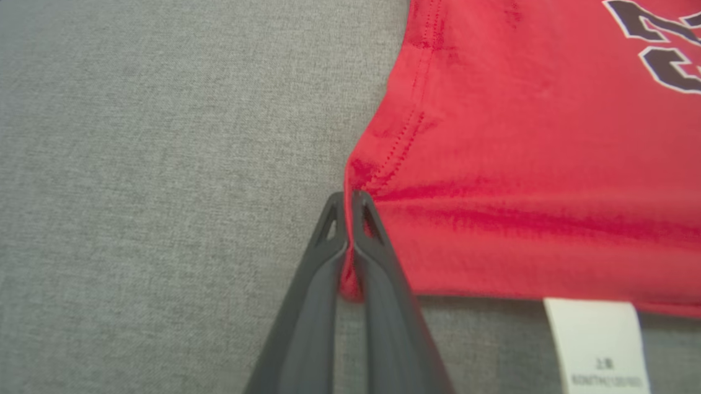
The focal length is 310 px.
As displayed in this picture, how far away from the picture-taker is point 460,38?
0.510 ft

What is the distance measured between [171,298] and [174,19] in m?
0.166

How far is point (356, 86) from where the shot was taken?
0.482 ft

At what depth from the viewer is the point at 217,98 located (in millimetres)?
140

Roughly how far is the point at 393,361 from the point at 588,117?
0.477 feet

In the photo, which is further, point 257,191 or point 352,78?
point 352,78

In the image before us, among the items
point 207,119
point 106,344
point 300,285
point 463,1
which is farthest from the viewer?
point 463,1

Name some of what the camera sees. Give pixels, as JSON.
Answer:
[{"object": "white care label", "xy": [600, 355]}]

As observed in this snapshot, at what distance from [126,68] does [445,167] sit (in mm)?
169

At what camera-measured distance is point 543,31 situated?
16.4cm

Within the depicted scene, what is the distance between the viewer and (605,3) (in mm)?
190

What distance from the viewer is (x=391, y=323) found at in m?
0.064

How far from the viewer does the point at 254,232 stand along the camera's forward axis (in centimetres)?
11.4

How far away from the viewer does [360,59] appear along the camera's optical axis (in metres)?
0.156

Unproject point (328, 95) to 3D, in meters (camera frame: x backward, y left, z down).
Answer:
(-0.143, 0.011, -0.050)

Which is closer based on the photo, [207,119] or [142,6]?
[207,119]

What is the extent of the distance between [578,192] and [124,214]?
0.177 metres

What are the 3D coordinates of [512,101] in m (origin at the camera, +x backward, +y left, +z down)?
(-0.140, -0.076, -0.045)
